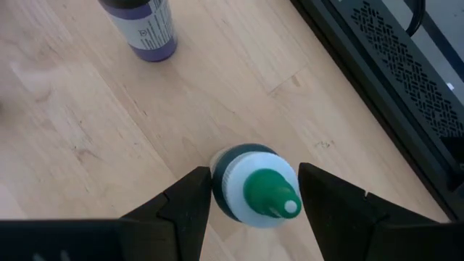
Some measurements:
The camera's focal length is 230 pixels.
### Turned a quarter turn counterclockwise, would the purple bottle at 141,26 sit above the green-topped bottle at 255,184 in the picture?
no

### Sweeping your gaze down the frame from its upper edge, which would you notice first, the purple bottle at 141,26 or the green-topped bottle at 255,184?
the purple bottle

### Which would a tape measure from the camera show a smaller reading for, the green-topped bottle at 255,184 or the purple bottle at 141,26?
the green-topped bottle

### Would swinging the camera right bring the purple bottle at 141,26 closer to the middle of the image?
no

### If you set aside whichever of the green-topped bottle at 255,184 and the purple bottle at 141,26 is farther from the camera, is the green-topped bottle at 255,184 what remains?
yes

